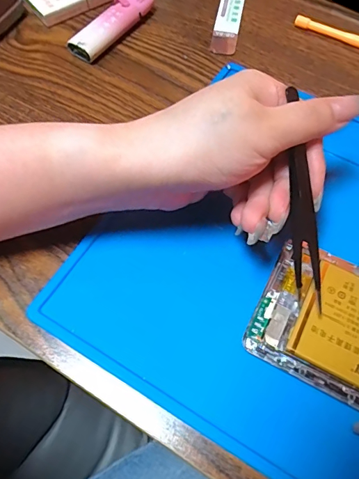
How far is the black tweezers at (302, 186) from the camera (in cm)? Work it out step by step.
Edges: (286, 88), (302, 287)
Real span parallel to the image plane ≈ 10.4 cm
Apparent span = √((302 − 286)² + (287 − 88)²) = 200 px
Focal length ≈ 420 px
Depth = focal length × real span ÷ apparent span = 420 × 10.4 ÷ 200 = 21.8 cm
